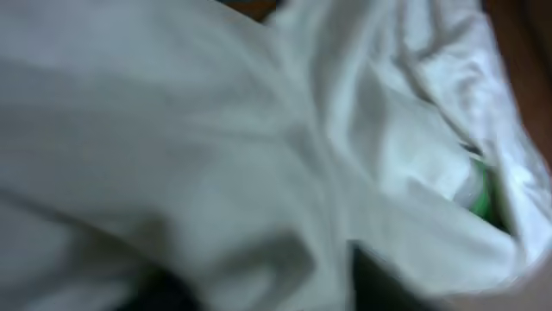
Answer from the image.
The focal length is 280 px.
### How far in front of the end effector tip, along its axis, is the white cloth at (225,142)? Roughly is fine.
4cm

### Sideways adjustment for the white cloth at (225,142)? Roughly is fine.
2cm to the left

